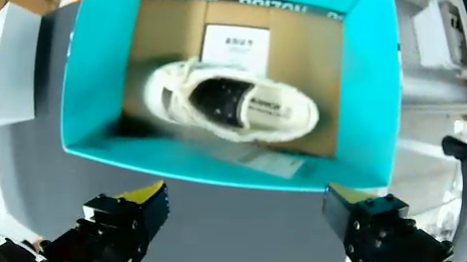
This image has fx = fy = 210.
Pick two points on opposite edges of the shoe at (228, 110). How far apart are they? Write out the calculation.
Physical size: about 8.1 cm
Edge pixels: (220, 136), (241, 70)
Apparent size = sqrt((241 - 220)^2 + (136 - 70)^2) = 69 px
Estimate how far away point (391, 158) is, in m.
0.200
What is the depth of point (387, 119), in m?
0.217
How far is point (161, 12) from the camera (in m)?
0.338
